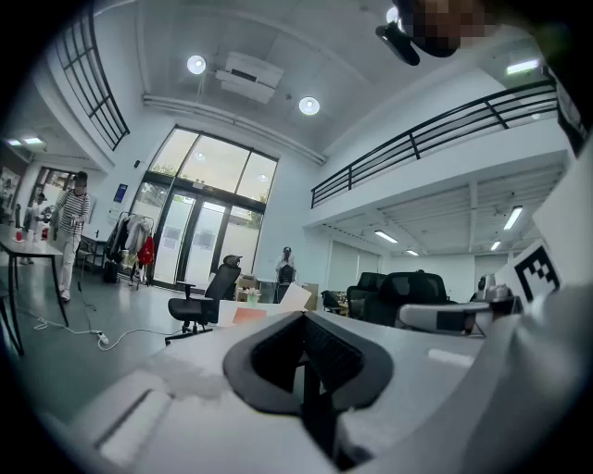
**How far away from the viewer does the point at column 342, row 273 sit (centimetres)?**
~462.2 cm.

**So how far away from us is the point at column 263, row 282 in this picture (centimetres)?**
~311.2 cm.

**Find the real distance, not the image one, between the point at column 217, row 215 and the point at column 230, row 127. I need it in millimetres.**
~2575 mm.

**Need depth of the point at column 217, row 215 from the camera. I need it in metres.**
~3.222 m.

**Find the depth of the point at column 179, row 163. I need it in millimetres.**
~2704 mm.

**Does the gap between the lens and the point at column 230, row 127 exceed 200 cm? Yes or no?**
Yes.

